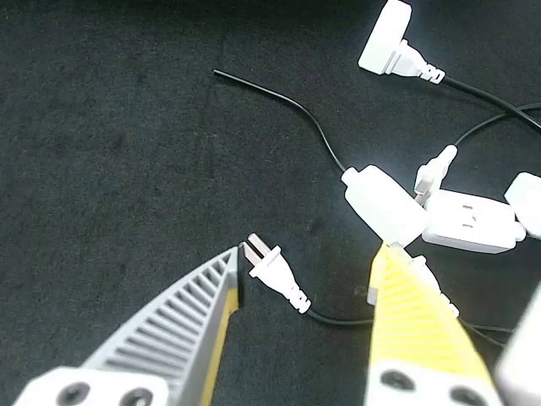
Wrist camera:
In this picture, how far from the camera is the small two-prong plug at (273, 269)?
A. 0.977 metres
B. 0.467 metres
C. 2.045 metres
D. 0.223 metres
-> D.
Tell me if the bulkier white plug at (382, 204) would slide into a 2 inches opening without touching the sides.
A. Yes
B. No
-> A.
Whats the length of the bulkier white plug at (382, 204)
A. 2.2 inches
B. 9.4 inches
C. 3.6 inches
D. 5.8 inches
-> A.
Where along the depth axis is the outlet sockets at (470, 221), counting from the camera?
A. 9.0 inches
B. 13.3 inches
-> A.
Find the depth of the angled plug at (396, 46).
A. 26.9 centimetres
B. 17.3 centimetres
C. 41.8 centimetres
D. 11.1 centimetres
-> A.
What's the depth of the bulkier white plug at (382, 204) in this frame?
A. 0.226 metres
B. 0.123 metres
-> A.
